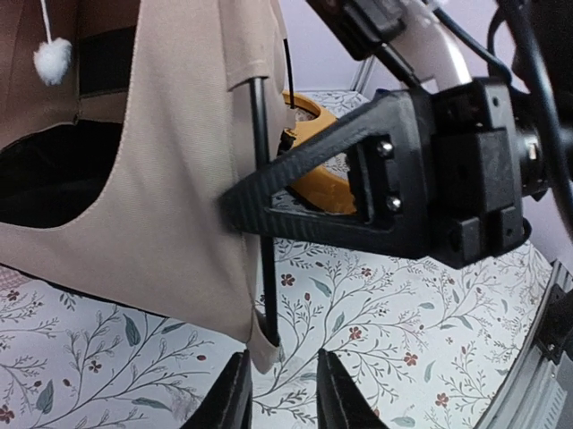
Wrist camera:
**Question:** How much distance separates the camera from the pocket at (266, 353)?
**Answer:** 146 millimetres

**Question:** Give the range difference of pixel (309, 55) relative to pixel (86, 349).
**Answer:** 463 millimetres

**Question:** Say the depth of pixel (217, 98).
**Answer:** 112 millimetres

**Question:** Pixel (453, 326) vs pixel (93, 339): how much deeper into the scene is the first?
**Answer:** 103 millimetres

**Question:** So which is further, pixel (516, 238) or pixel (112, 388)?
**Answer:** pixel (112, 388)

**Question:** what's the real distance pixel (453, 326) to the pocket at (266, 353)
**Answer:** 305 millimetres

